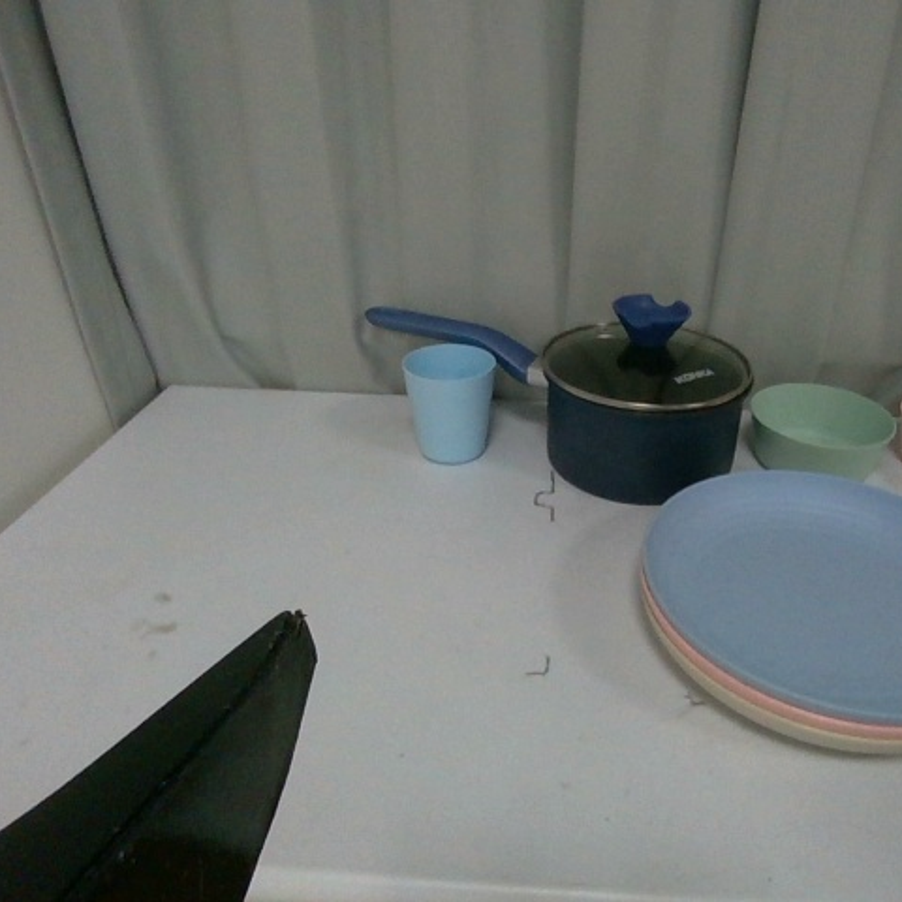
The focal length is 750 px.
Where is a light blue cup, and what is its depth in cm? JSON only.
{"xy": [465, 414], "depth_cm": 60.6}
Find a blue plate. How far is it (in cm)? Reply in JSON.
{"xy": [807, 581], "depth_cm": 48.8}
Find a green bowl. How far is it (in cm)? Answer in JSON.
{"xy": [831, 427], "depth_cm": 67.2}
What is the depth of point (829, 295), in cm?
64.6
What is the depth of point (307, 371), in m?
0.725
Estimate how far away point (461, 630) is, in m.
0.462
